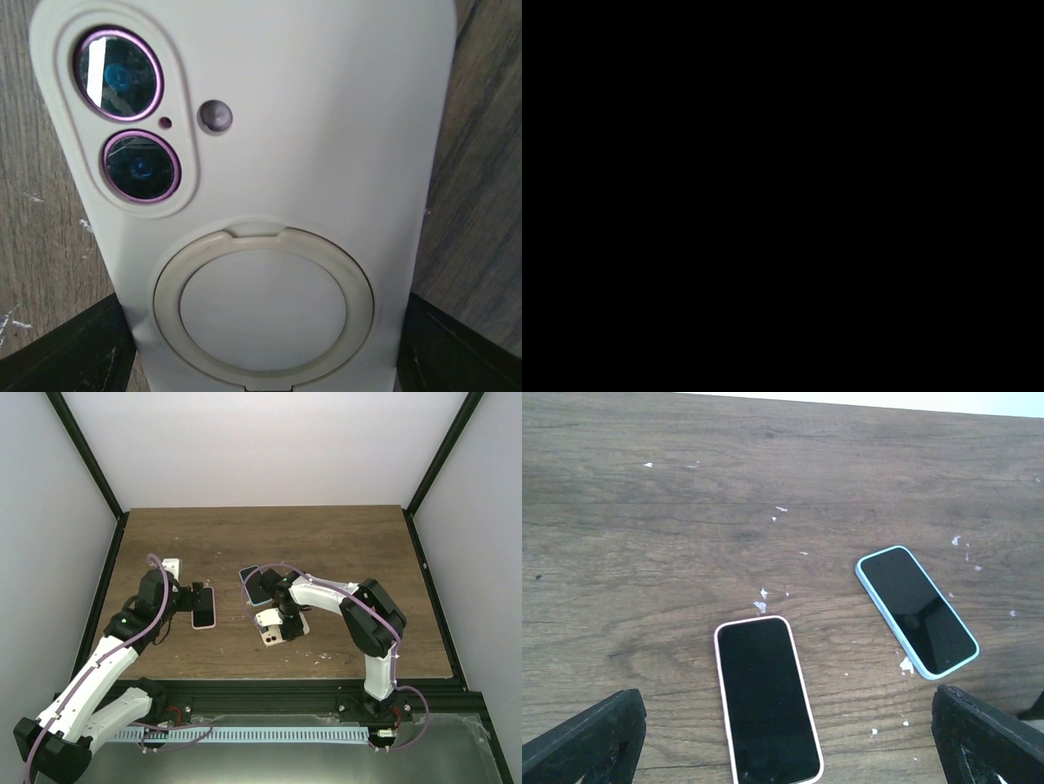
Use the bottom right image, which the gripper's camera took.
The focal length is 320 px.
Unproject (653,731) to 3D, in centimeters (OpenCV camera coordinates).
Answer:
(-11.4, 12.1, 27.2)

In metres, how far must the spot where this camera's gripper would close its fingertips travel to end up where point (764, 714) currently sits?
0.199

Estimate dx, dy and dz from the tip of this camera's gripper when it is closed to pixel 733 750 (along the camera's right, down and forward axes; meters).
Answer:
(-0.044, 0.097, 0.167)

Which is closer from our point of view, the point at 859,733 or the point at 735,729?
the point at 735,729

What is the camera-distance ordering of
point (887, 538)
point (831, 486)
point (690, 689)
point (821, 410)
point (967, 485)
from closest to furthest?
point (690, 689), point (887, 538), point (831, 486), point (967, 485), point (821, 410)

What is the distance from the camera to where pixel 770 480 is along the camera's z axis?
43.2 centimetres

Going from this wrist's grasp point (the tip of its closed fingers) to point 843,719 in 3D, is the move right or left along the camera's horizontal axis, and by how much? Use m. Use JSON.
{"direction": "right", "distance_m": 0.052}

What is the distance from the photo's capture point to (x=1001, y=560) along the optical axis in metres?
0.417

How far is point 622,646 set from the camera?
30.2 centimetres

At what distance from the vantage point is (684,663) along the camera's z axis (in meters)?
0.303

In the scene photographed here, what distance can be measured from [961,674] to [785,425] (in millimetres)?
422

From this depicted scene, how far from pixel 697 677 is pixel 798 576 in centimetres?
15.3

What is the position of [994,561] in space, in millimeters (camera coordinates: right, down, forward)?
(272, -37, 414)

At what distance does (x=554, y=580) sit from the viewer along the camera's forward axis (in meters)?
0.325

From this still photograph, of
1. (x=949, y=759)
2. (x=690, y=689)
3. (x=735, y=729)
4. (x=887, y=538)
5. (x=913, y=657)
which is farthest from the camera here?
(x=887, y=538)

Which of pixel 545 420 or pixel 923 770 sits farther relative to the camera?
pixel 545 420

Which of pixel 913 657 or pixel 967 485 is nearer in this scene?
pixel 913 657

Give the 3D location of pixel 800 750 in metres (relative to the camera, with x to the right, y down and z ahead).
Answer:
(0.012, 0.135, 0.269)

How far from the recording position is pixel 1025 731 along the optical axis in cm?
6.4

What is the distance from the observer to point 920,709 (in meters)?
0.311

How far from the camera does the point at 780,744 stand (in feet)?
0.883

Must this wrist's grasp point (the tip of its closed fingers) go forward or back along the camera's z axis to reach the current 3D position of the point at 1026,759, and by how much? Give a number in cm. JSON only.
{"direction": "back", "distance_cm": 3.7}

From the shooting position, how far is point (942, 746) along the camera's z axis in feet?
0.289

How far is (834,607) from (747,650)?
0.109 metres

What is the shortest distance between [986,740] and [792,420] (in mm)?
527

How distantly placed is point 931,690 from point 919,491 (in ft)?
0.933

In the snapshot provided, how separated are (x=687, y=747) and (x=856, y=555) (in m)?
0.273
